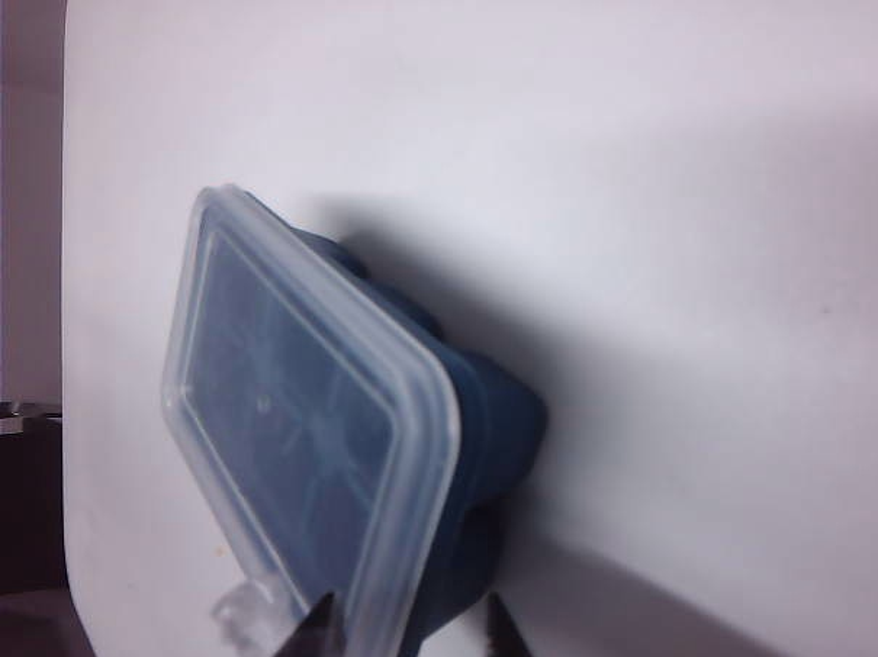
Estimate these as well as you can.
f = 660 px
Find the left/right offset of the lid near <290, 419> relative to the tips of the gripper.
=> 3.0 centimetres to the left
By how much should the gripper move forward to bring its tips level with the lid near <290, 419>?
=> roughly 4.8 centimetres
